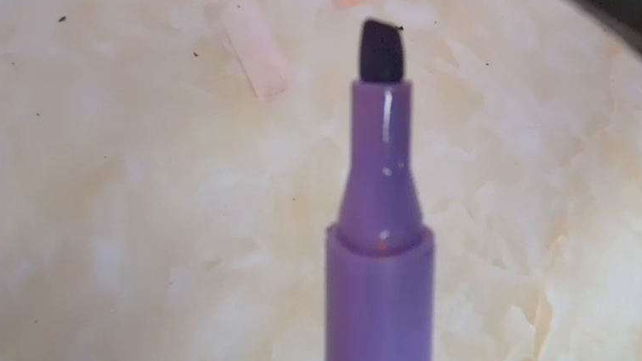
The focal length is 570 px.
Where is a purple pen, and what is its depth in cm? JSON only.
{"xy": [379, 243], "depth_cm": 7.0}
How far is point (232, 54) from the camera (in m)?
0.217
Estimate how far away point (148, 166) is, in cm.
19.0
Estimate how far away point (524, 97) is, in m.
0.257
